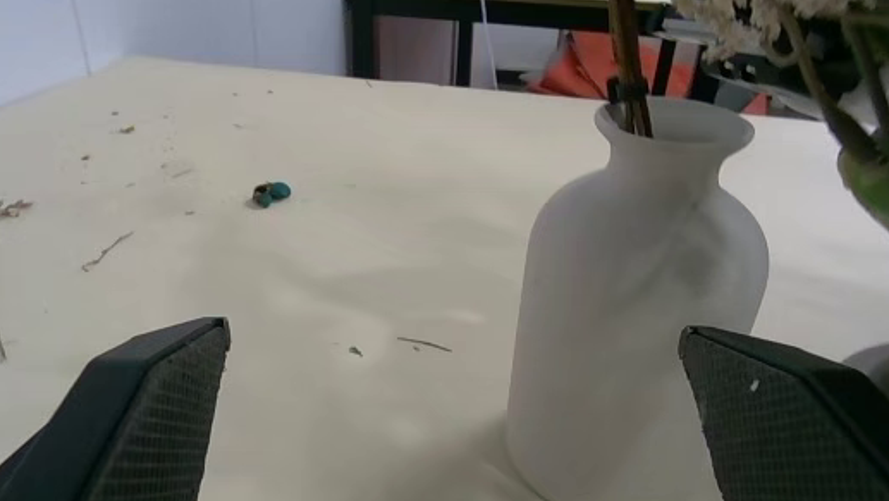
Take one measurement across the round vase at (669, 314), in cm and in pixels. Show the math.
Real size ≈ 7.4 cm
Edges: (523, 292), (748, 327)
Apparent size = sqrt((748 - 523)^2 + (327 - 292)^2) = 228 px
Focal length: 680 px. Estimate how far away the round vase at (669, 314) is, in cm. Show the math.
Distance from the camera = focal length * real size / apparent size = 680 * 7.4 / 228 = 22.1 cm
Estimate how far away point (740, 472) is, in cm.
8.7
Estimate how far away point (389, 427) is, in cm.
29.3
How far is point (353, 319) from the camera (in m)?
0.365
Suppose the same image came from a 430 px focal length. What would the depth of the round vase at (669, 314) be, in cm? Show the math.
Distance from the camera = focal length * real size / apparent size = 430 * 7.4 / 228 = 14.0 cm
